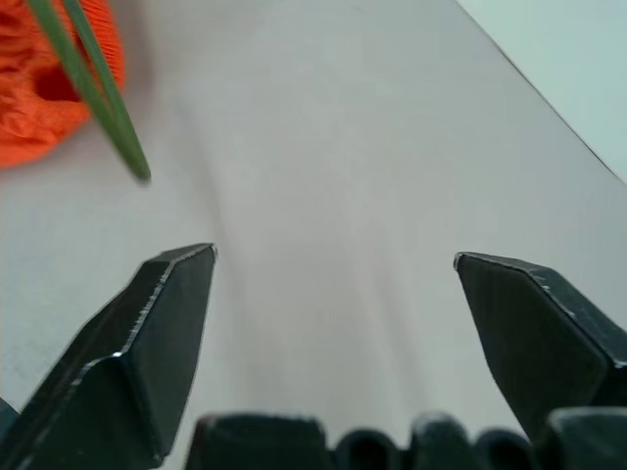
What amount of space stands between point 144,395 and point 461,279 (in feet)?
0.259

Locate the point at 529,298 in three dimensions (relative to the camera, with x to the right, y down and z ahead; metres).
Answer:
(0.041, 0.012, 0.072)

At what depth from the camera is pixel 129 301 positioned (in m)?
0.065

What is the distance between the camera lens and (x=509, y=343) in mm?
78

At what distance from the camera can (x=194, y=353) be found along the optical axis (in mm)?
83

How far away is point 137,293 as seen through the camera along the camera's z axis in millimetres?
67

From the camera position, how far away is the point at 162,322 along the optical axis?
6.6cm

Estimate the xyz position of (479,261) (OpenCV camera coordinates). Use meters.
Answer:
(0.041, 0.007, 0.093)

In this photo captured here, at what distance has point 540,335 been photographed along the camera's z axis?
0.069 meters

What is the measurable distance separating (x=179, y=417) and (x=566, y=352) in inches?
2.73

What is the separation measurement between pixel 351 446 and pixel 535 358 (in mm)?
37

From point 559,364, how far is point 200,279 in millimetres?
73

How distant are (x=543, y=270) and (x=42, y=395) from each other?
0.284 feet

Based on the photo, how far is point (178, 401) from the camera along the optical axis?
72 millimetres

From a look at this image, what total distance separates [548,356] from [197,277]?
7.1 centimetres

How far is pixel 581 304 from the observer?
6.6 cm

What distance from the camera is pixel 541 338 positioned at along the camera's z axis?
0.068 metres

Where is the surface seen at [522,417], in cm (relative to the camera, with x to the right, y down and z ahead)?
(4.1, 3.5, 7.4)
